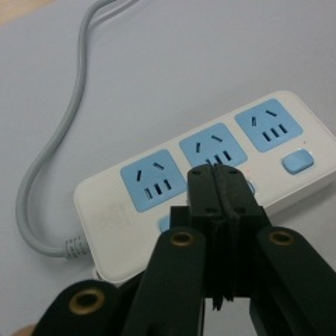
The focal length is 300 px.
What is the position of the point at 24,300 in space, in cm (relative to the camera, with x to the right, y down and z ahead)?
(-9.0, 8.4, 19.7)

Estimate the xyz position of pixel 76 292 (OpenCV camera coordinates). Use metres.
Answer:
(-0.018, 0.025, 0.061)

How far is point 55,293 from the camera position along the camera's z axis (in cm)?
19.6

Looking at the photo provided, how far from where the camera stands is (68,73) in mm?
291

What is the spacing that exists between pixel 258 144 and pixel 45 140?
170mm

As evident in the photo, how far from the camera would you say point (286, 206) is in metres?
0.188

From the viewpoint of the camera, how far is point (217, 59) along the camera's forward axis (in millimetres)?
278

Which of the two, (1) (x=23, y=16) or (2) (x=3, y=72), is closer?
(2) (x=3, y=72)

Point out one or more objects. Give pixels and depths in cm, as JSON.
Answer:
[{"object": "power strip", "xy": [169, 196], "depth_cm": 18.5}]

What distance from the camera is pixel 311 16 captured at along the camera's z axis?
292mm

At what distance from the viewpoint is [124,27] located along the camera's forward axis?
316mm

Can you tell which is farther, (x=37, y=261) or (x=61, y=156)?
(x=61, y=156)

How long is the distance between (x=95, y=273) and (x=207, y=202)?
0.133m

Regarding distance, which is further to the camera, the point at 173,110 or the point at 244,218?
the point at 173,110

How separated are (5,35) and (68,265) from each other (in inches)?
10.33

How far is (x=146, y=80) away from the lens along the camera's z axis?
10.82 inches

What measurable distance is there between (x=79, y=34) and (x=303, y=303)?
12.65 inches

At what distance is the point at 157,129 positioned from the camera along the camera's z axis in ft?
0.811
